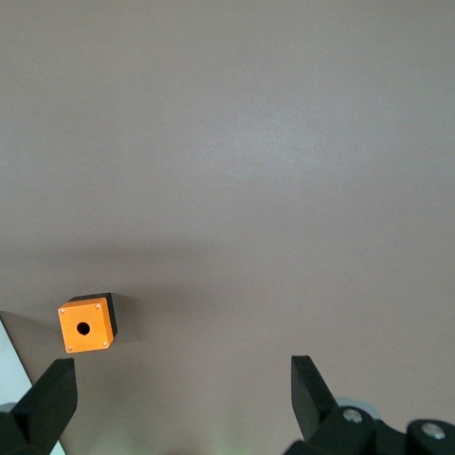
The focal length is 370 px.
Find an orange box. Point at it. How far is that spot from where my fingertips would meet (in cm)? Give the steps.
Where the fingertips would meet: at (183, 362), depth: about 16.4 cm
Orange box: at (88, 324), depth: about 58.8 cm
Ahead = object depth - fingertip depth = 58.8 - 16.4 = 42.4 cm
Right of the fingertips: about -18.1 cm
Down from the fingertips: about 9.4 cm
Distance = sqrt(ahead^2 + right^2 + down^2) = sqrt(42.4^2 + (-18.1)^2 + 9.4^2) = 47.1 cm
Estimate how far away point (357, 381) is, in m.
0.656
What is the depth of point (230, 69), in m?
0.591
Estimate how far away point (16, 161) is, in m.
0.618
